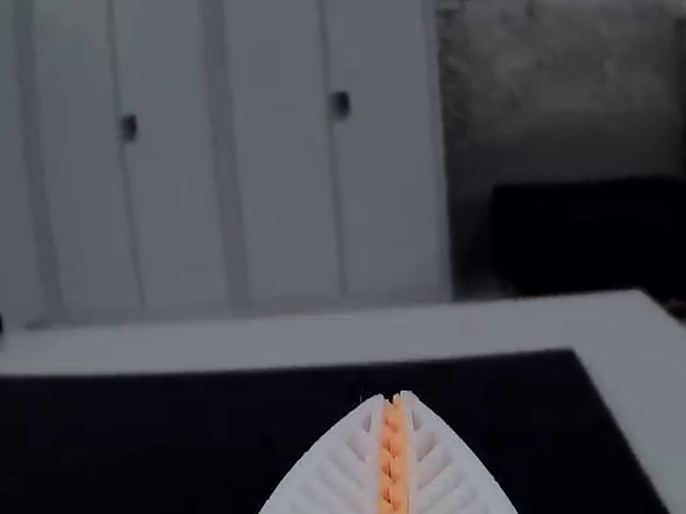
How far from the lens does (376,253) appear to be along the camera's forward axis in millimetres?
3547

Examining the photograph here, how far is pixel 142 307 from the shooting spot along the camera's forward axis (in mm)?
3745

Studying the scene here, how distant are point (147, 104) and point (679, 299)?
2.531 metres

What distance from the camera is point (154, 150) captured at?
357.8 centimetres

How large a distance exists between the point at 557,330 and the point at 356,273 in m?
2.588

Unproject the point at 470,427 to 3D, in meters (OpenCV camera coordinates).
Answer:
(0.118, 0.158, 0.722)

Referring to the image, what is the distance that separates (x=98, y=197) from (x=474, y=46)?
198.1 cm

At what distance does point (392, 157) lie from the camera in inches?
136.19

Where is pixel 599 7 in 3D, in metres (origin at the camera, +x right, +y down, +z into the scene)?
(1.285, -1.279, 3.668)

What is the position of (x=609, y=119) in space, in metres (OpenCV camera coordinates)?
(1.344, -0.707, 3.795)

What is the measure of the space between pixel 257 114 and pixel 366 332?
2577 mm

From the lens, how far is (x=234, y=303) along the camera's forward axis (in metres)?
3.675

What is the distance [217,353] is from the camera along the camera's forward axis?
100.5 centimetres

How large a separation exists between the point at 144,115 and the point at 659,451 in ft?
10.693

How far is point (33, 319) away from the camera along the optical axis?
3722 millimetres

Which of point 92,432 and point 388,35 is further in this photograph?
point 388,35

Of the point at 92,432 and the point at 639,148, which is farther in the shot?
the point at 639,148

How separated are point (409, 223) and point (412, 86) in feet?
1.984

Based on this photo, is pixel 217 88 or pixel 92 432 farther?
pixel 217 88

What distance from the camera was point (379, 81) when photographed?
11.148 feet

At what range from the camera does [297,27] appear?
338.7 centimetres
